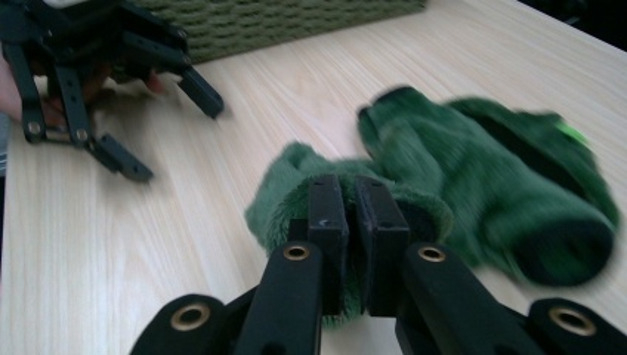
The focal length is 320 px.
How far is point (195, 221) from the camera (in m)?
0.217
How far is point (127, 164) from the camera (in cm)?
21.1
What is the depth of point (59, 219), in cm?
21.5
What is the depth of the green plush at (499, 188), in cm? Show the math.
True size ≈ 15.2 cm
Opposite edges: (376, 163), (617, 213)
Size in the image = √((617 - 376)² + (213 - 163)²) = 246 px
Depth = focal length × true size / size in the image = 320 × 15.2 / 246 = 19.8 cm
